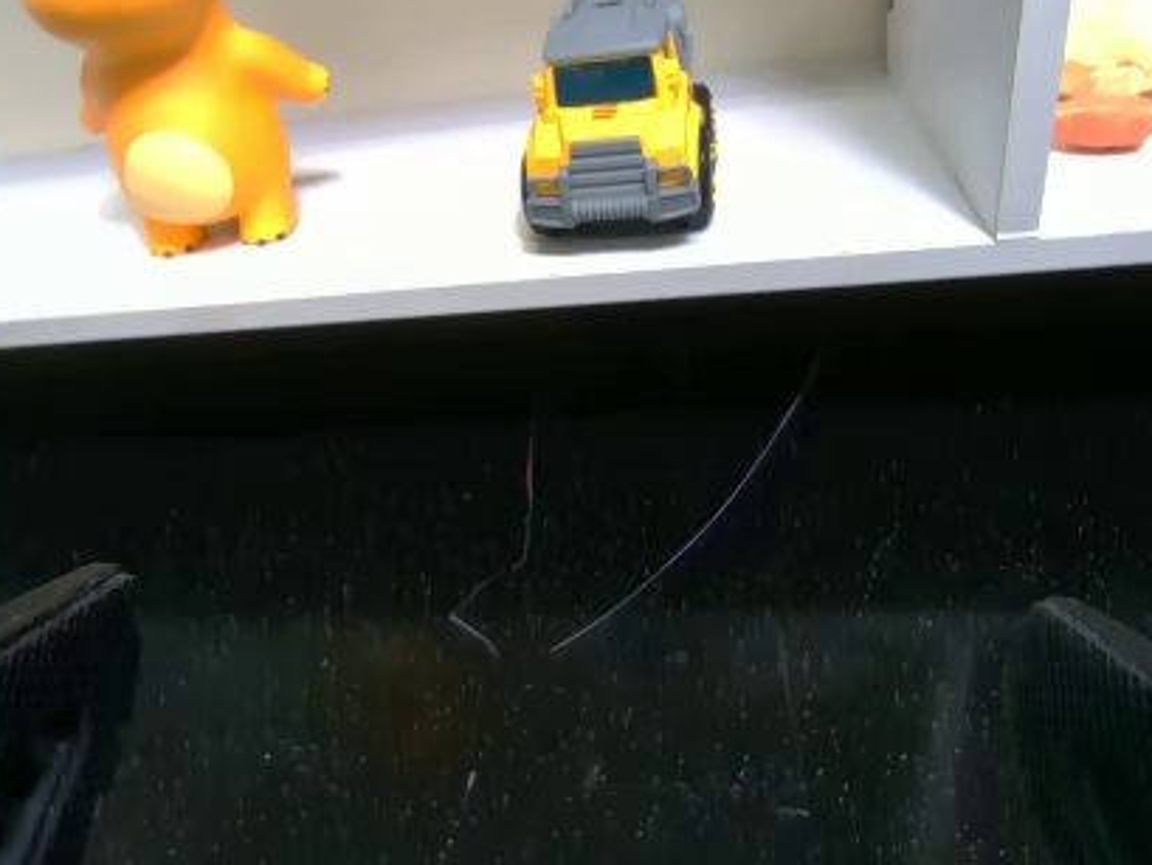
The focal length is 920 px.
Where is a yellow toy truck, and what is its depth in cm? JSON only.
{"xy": [621, 150], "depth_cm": 28.3}
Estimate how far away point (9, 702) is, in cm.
7.9
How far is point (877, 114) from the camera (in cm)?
37.2
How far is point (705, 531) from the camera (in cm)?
31.9
